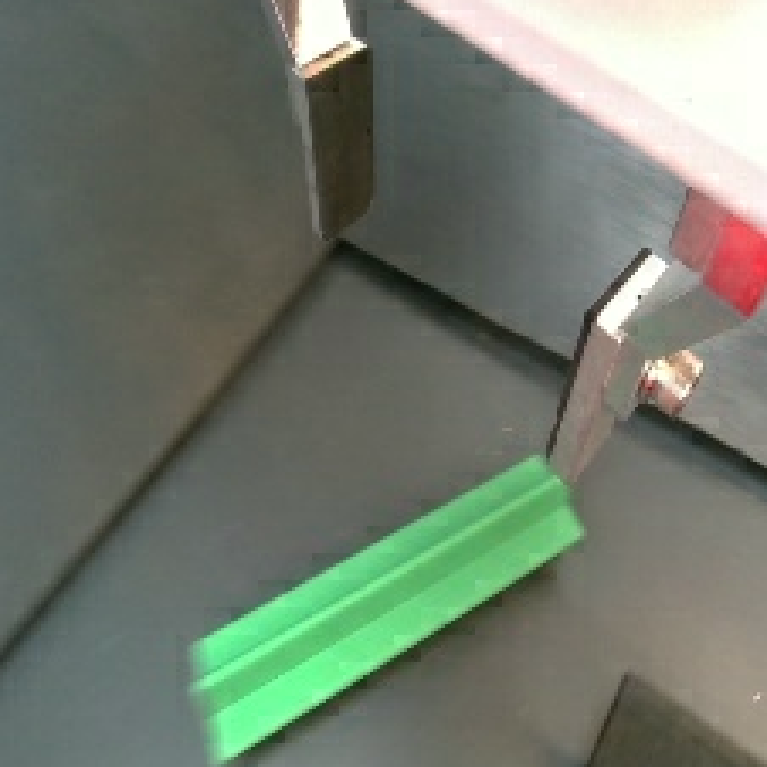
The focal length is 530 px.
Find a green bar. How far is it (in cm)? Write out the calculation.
Location: (293, 653)
Edge pixels: (200, 709), (564, 490)
Size in pixels = sqrt((564 - 200)^2 + (709 - 490)^2) = 425 px
True size ≈ 15.3 cm
Distance = focal length * true size / size in pixels = 530 * 15.3 / 425 = 19.1 cm
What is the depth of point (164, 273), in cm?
25.2
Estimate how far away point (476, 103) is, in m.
0.291
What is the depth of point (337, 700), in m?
0.206
